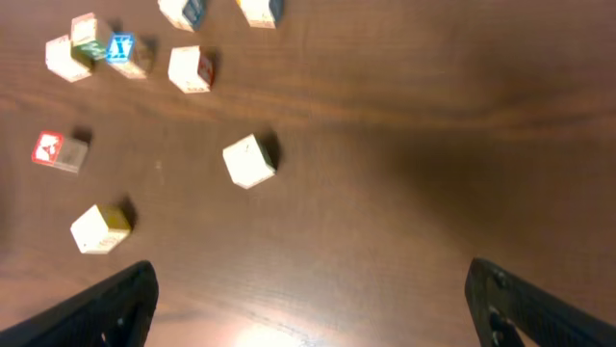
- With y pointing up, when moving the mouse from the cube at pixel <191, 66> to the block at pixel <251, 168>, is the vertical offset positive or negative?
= negative
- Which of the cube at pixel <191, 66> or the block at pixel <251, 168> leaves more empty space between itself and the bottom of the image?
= the cube
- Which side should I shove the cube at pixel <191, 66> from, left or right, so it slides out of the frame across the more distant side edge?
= left
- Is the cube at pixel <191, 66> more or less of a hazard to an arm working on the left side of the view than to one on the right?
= more
